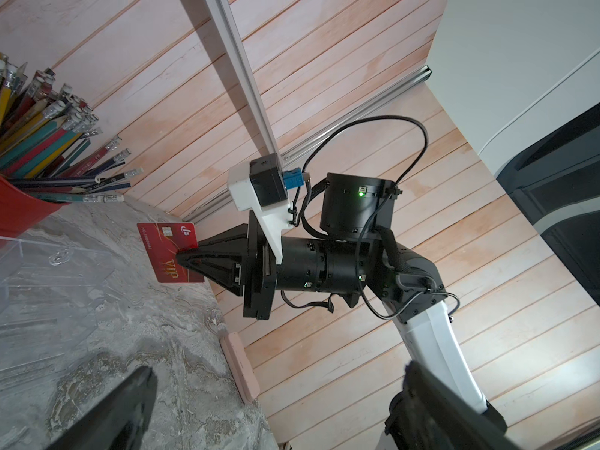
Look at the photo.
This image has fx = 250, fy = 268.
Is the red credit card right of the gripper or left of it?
left

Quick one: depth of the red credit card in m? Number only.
0.256

